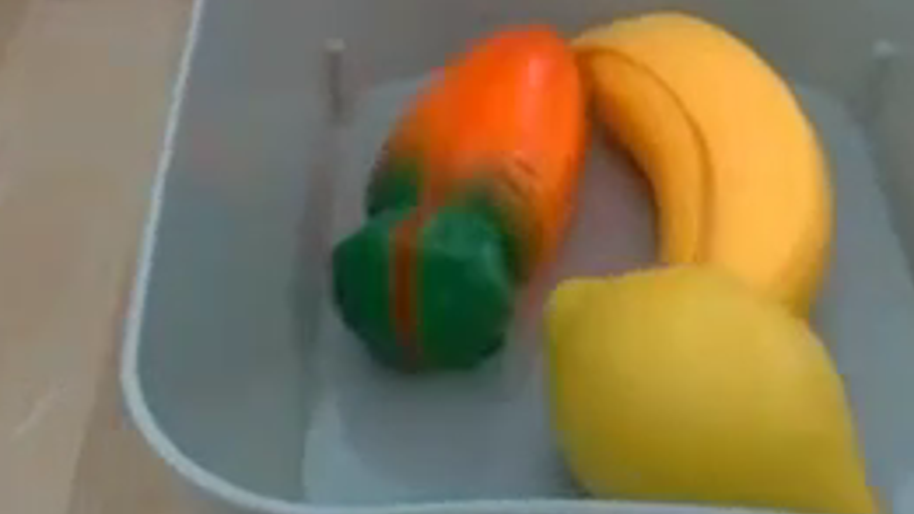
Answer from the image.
Which direction, right or left, in the image should the banana seen at column 702, row 113 be carried to place it onto the carrot seen at column 474, row 176?
=> Left.
After releasing the carrot seen at column 474, row 176, which way in the camera image should the wrist move to get to the banana seen at column 702, row 113, right or left?
=> Right.
Suppose the image is rotated 180 degrees. Which of the banana seen at column 702, row 113 or the lemon seen at column 702, row 410 would end up nearer the bottom edge?
=> The banana.
